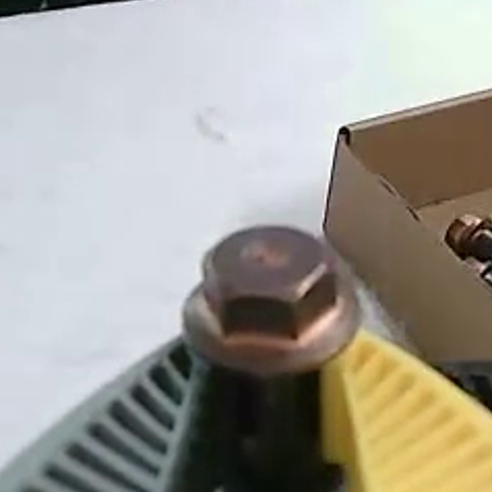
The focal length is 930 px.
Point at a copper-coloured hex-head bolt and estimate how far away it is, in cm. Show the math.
Pixel: (273, 311)
Opposite edges: (271, 228), (271, 375)
Apparent size = 375 - 228 = 147 px
Physical size ≈ 1.9 cm
Depth = focal length × physical size / apparent size = 930 × 1.9 / 147 = 12.0 cm
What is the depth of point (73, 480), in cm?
9.4
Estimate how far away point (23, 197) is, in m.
0.449
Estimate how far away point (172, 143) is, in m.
0.496
